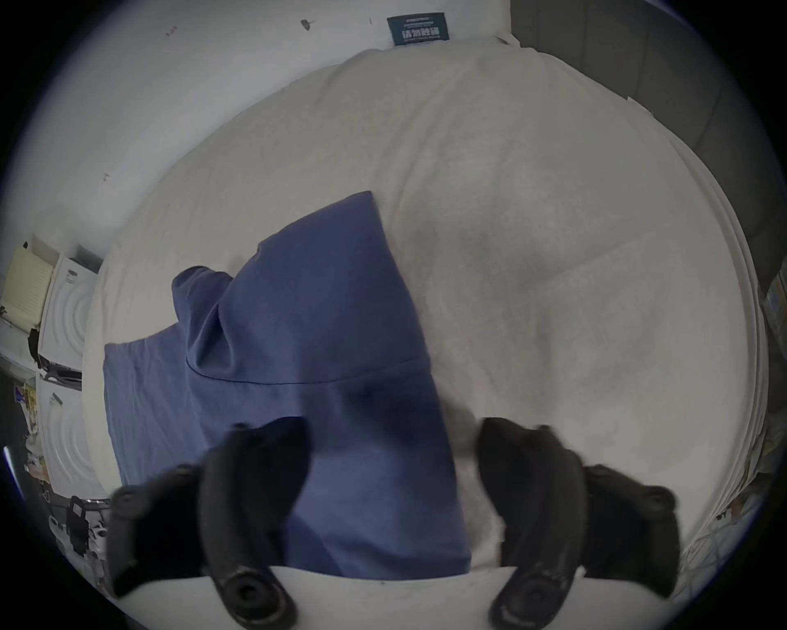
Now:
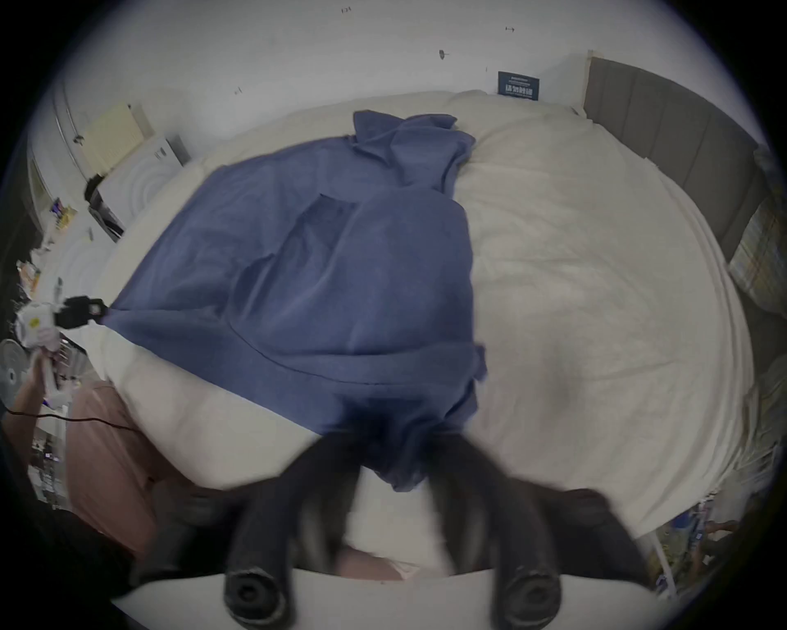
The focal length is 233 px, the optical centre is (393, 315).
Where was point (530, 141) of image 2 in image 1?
[496, 149]
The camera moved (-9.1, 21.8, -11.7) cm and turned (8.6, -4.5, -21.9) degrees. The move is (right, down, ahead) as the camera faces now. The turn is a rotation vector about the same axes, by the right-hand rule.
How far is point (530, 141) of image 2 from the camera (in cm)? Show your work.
Match in image 1: (496, 149)
Lens distortion: too large to triangulate
Depth by eye ≈ 27.0 cm
